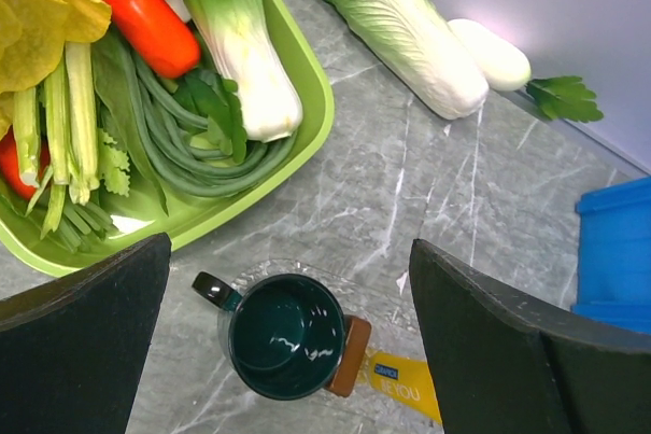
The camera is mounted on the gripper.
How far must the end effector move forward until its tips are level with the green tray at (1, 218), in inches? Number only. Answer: 3.1
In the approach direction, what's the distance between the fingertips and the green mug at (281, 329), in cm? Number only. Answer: 6.7
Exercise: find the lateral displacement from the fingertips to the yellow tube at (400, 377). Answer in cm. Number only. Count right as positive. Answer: 7.4
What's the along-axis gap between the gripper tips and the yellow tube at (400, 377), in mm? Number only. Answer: 10
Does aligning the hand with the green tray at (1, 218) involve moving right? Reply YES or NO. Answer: NO.
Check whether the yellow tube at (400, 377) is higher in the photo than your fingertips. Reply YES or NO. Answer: NO.
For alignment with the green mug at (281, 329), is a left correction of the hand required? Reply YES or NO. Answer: YES.
